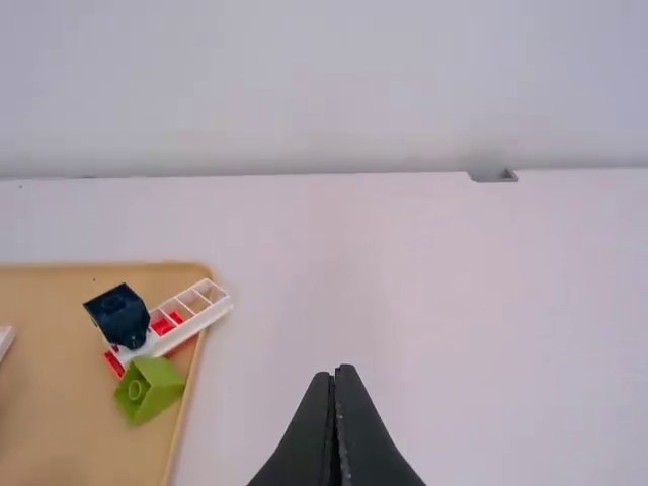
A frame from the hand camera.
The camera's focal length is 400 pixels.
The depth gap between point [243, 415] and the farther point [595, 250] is 5.6 inches.
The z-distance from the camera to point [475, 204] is 19.5 inches.
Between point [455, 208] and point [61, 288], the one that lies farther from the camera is point [455, 208].
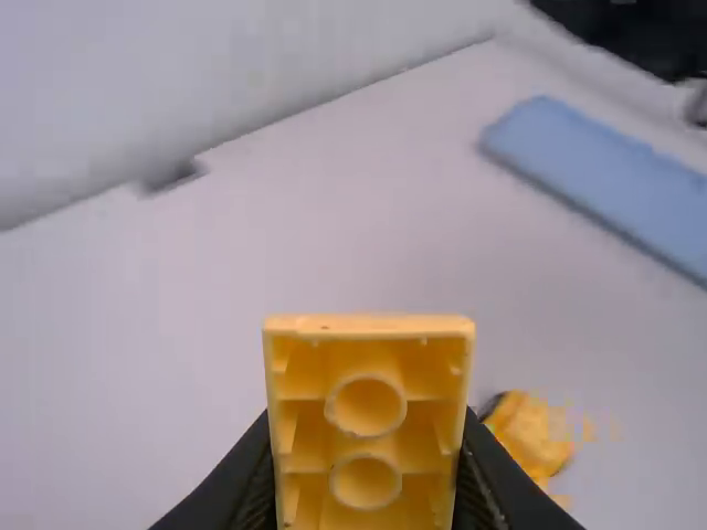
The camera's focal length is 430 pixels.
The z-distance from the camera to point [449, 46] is 29.6 inches.
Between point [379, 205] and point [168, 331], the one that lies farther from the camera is point [379, 205].
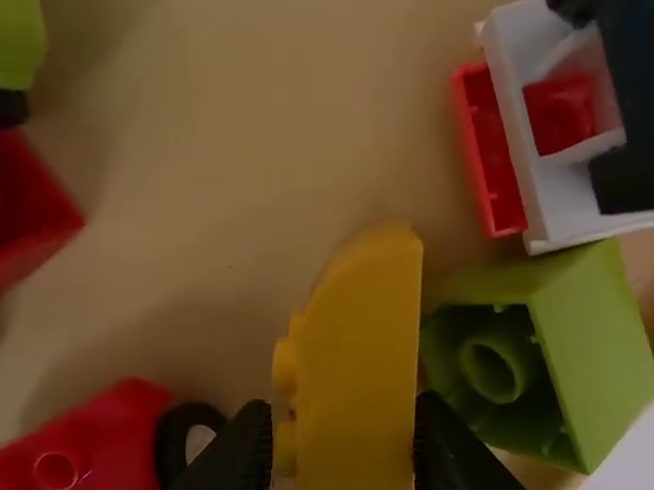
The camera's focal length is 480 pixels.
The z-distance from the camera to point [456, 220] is 4.0 inches.
